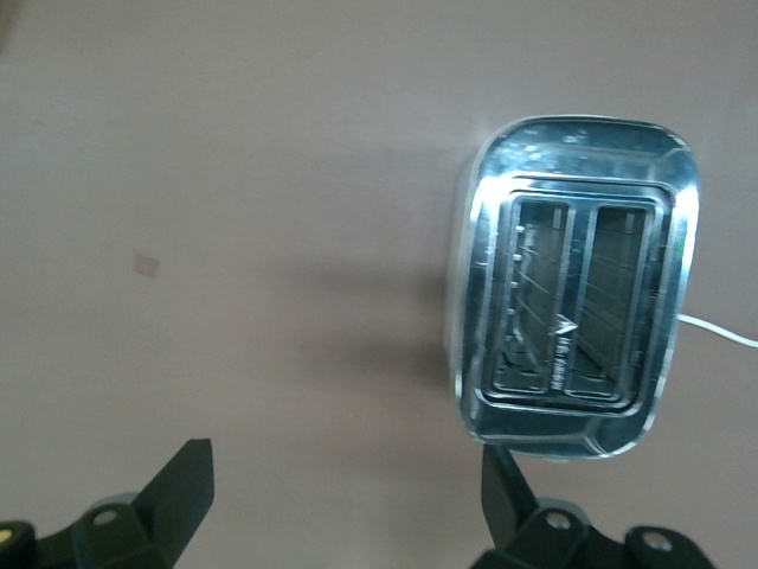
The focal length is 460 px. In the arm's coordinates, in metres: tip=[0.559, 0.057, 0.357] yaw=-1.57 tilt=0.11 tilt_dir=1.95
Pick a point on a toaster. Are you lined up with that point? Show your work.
Toaster: at (573, 308)
Spot straight below the gripper: (402, 289)
Offset right in the image: about 0.132 m
Offset up in the image: about 0.016 m, after correcting for the viewing angle (in raw pixels, the point is below the landing spot)
Image right, in the arm's axes = (cos(yaw), sin(yaw)) = (cos(-1.57), sin(-1.57)) = (0.001, -1.000)
Image up, in the arm's axes = (-sin(yaw), cos(yaw)) = (1.000, 0.001)
Move = offset right * image right + offset up * image up = 0.132 * (0.001, -1.000) + 0.016 * (1.000, 0.001) = (0.016, -0.132) m
New position = tip + move = (0.559, 0.057) + (0.016, -0.132) = (0.575, -0.075) m
Distance to move = sqrt(0.016^2 + (-0.132)^2) = 0.133 m
Lined up (within 0.02 m)? 0.133 >= 0.02, so no
